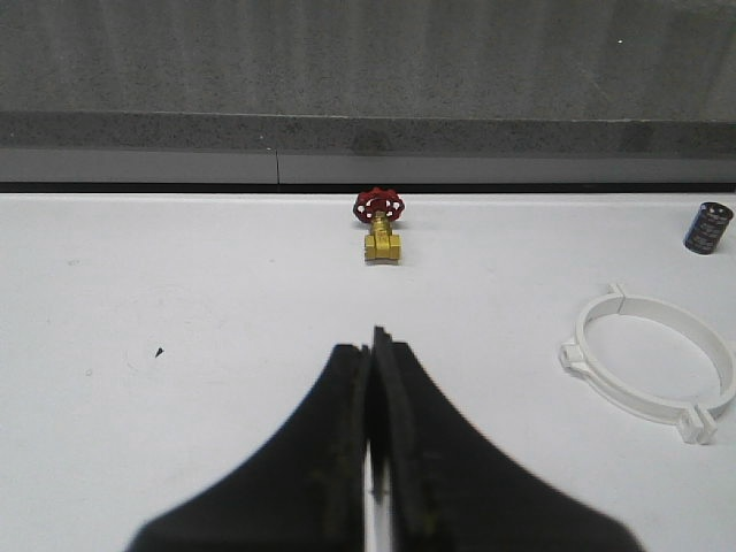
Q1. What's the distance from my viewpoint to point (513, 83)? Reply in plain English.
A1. Its depth is about 65.2 centimetres.

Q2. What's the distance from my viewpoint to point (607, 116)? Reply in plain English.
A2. It's 59.2 centimetres away.

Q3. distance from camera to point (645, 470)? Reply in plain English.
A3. Around 38.5 centimetres.

